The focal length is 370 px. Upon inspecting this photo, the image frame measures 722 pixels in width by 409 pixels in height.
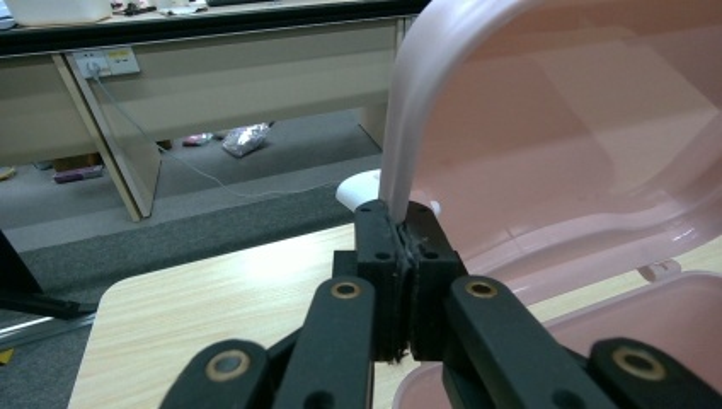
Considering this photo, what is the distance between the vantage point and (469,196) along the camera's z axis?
0.178m

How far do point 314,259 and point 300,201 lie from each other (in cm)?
120.1

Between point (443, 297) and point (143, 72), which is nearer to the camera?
point (443, 297)

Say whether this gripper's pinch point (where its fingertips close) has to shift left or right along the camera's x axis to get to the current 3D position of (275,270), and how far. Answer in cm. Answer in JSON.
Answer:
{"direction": "left", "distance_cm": 10.4}

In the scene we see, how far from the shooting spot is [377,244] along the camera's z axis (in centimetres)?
8.5

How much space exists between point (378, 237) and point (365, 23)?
1.466m

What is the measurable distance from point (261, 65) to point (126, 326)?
1198 mm

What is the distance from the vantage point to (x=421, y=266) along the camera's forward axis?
0.253 ft

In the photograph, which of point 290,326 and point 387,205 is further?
point 290,326

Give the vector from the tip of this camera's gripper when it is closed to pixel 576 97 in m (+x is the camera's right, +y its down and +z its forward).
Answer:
(0.090, -0.057, 0.056)

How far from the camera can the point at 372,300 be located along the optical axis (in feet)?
0.224

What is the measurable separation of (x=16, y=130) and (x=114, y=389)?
140.0cm

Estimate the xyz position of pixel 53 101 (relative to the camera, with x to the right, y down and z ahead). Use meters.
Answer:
(-1.026, -0.347, 1.223)

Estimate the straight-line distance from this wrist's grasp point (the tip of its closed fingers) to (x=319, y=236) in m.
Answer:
0.343

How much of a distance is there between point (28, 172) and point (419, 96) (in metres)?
2.482

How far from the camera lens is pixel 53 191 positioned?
5.670ft

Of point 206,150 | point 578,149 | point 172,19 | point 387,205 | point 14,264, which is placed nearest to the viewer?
point 387,205

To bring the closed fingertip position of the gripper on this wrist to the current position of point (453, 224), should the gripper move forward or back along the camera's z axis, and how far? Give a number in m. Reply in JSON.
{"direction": "forward", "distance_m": 0.066}

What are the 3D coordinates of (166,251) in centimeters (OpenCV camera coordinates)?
(-72.8, 17.2, 137.5)

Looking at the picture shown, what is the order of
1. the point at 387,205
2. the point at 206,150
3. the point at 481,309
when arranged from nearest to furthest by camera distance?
1. the point at 481,309
2. the point at 387,205
3. the point at 206,150

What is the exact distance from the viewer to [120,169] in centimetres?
140.6

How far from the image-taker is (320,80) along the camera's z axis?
1458 mm

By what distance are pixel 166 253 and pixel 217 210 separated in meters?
0.277

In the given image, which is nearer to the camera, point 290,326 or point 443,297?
point 443,297

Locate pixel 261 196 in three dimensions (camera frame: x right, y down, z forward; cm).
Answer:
(-44.1, -3.7, 163.8)

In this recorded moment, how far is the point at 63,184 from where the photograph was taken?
176.9 centimetres

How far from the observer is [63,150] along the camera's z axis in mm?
1316
